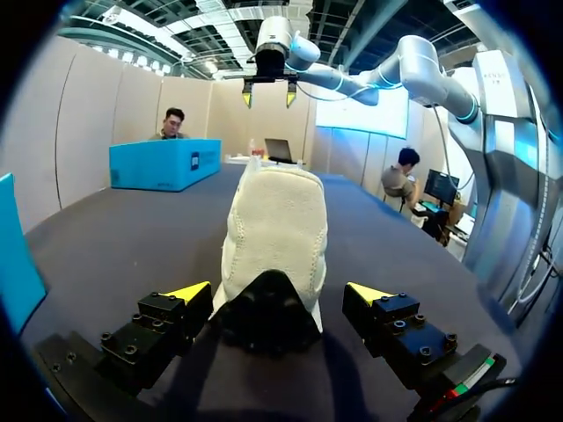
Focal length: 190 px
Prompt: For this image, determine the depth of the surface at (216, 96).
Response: Approx. 2.208 m.

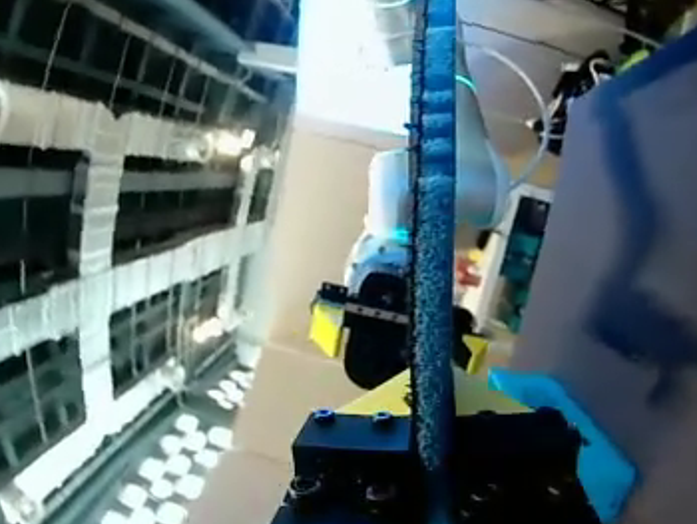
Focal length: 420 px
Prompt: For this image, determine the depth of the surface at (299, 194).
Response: Approx. 2.519 m.

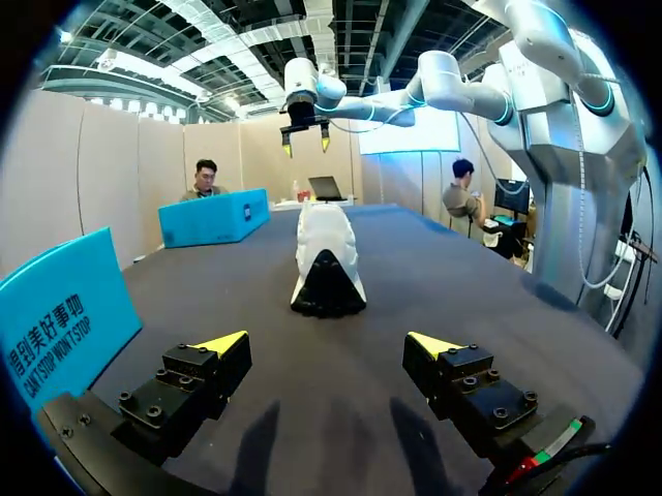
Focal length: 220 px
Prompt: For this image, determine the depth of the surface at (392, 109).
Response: Approx. 0.717 m.

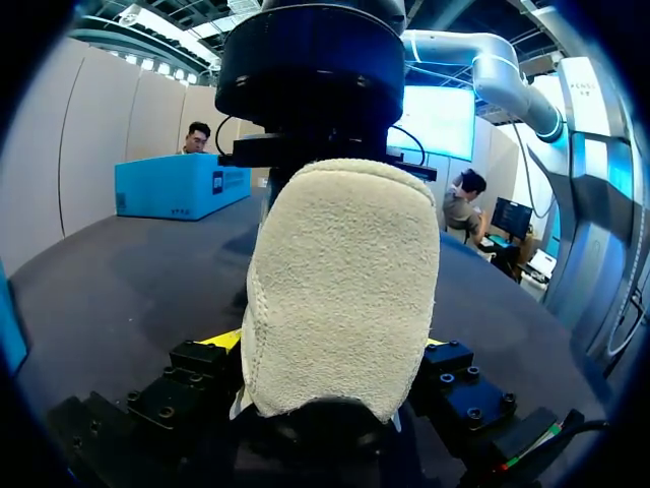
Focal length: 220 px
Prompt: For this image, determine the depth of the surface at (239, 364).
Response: Approx. 0.075 m.

